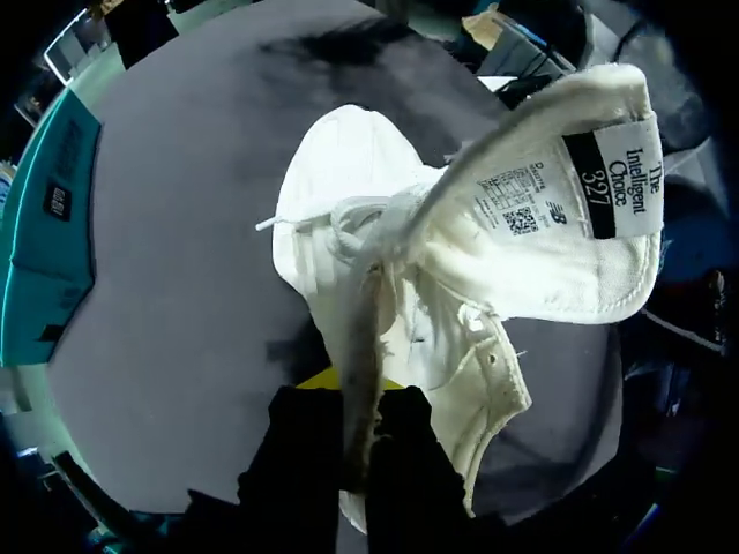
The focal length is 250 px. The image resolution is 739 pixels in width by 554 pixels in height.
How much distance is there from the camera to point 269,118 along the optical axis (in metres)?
0.214

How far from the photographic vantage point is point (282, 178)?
0.674ft

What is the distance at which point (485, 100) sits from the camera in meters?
0.257

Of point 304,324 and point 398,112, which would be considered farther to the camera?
point 398,112

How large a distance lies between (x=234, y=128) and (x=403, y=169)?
190mm

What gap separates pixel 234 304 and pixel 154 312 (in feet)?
0.321

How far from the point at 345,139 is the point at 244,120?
4.86 inches

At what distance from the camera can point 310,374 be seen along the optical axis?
185 millimetres

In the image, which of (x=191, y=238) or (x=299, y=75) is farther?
(x=299, y=75)

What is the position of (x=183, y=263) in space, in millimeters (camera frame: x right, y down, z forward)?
(-166, -12, 185)

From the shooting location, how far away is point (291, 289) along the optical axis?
0.193 m

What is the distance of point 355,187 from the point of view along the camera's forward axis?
196 mm

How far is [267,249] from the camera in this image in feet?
0.641

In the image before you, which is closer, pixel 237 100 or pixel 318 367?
pixel 318 367

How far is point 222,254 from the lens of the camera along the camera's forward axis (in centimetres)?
19.0

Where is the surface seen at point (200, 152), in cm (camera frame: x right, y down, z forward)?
(-17.6, -13.6, 20.0)

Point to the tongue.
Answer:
[577, 196]

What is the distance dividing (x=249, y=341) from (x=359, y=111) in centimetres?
25.1
